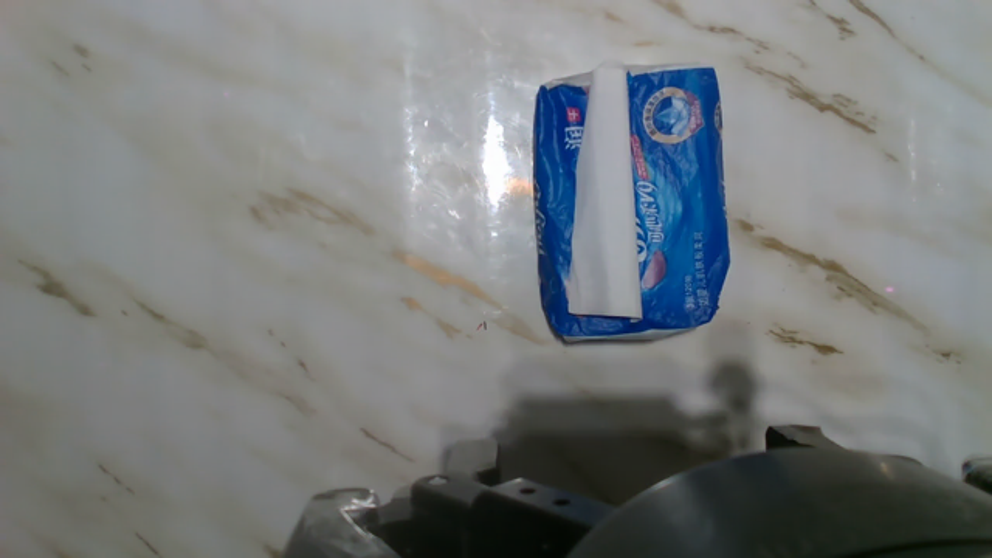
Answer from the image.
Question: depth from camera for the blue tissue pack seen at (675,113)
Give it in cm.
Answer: 37.8 centimetres.

